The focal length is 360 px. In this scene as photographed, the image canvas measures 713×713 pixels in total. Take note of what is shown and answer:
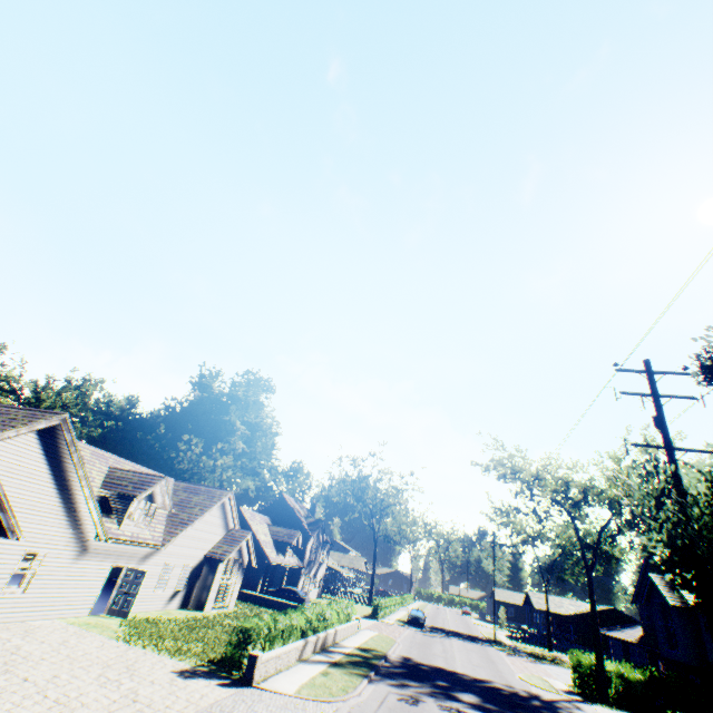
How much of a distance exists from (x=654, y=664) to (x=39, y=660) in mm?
47115

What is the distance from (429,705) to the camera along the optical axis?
15477 mm

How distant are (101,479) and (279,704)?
627 inches

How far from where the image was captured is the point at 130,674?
1205 cm

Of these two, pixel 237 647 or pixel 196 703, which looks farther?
pixel 237 647

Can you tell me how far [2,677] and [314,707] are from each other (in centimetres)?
941

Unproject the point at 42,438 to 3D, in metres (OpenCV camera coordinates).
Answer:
(-13.37, 3.49, 15.20)

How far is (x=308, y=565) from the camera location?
149 feet

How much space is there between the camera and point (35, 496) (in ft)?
49.3

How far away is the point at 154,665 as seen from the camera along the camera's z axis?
13.2m

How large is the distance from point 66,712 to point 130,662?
4.70m

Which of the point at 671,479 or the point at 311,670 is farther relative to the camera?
the point at 311,670

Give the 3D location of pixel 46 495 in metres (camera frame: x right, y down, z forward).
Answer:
(-13.44, 6.01, 15.45)

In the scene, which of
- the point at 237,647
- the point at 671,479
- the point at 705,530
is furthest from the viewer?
the point at 237,647

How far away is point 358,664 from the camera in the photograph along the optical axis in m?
19.2

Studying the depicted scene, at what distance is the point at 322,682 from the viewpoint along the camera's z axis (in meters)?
15.1

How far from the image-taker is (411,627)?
130 ft

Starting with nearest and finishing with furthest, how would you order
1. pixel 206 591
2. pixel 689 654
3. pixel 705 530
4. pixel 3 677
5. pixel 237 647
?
1. pixel 705 530
2. pixel 3 677
3. pixel 237 647
4. pixel 206 591
5. pixel 689 654

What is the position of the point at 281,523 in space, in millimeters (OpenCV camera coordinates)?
(-9967, 22075, 47250)

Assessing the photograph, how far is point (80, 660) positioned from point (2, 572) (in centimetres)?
515

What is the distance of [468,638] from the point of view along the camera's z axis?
40.9 m

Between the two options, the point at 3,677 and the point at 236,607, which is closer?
the point at 3,677

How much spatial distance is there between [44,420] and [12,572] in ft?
20.1
